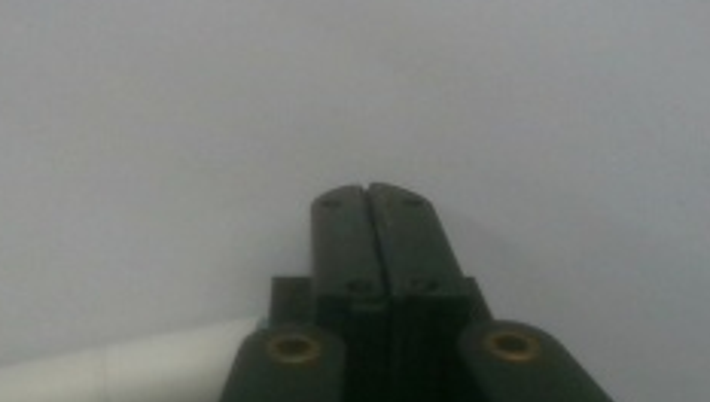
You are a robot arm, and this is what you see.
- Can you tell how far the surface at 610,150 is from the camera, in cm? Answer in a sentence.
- The surface at 610,150 sits 13.8 cm from the camera.
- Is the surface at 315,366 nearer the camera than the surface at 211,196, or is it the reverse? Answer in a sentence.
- In this photo, of the surface at 315,366 and the surface at 211,196, the one closer to the camera is the surface at 315,366.
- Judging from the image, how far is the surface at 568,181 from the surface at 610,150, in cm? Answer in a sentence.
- Taking depth into account, the surface at 568,181 and the surface at 610,150 are 1.3 cm apart.
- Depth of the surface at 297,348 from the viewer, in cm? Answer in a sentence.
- In this image, the depth of the surface at 297,348 is roughly 7.0 cm.
